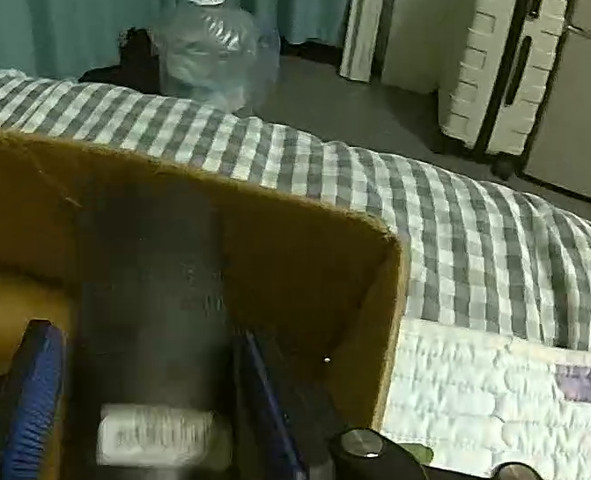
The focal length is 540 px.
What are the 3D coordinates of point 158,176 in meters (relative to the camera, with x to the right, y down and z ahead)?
(-0.042, -0.020, 0.163)

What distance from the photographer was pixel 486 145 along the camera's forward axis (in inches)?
62.19

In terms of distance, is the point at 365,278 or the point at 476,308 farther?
the point at 476,308

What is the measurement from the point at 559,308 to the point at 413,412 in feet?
0.371

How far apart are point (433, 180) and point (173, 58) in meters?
1.222

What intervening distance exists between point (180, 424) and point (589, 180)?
69.58 inches

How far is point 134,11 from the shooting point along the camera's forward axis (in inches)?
72.26

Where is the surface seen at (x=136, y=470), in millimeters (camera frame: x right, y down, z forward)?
(-26, 42, 88)

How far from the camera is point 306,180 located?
328 millimetres

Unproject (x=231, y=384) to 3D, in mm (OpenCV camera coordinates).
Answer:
(-13, 30, 111)

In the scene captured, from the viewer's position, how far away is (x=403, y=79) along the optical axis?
1985 mm

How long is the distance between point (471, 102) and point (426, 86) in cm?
49.1

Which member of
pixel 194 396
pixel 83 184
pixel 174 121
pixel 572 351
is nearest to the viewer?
pixel 194 396

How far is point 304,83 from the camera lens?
76.14 inches

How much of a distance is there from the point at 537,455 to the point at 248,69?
138.3 centimetres

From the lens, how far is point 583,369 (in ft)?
0.851

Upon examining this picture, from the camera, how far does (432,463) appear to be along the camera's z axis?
0.739 feet

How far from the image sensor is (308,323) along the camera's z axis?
0.210 metres

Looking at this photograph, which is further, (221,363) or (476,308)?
(476,308)

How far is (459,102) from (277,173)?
4.398ft

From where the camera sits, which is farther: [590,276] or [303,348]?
[590,276]

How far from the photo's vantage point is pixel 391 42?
6.251 feet

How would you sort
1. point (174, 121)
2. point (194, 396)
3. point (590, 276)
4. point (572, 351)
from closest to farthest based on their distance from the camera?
point (194, 396) < point (572, 351) < point (590, 276) < point (174, 121)
